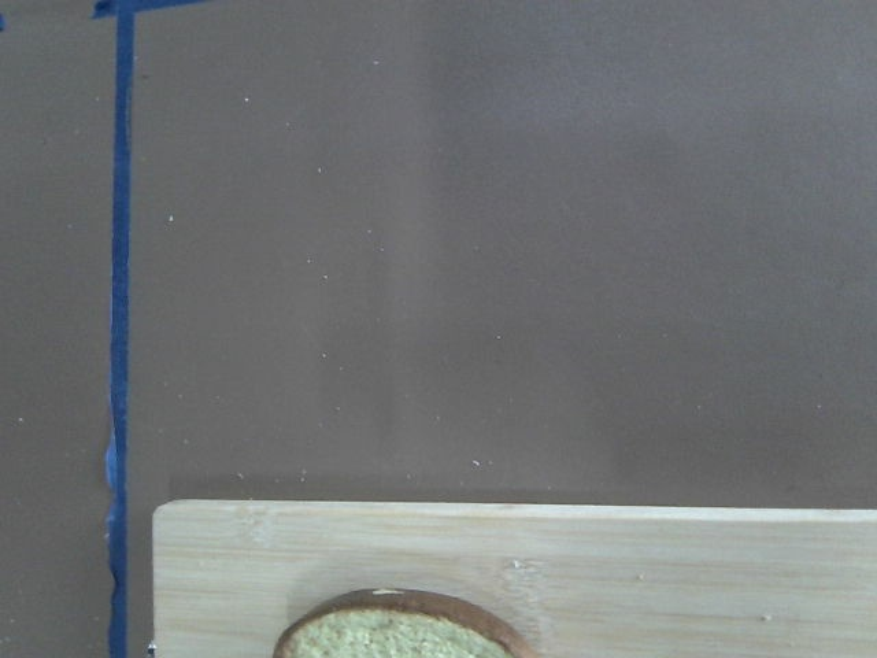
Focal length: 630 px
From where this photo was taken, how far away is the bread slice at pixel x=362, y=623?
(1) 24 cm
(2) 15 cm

(1) 24 cm

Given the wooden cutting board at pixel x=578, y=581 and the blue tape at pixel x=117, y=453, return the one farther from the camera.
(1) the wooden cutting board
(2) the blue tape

(2) the blue tape

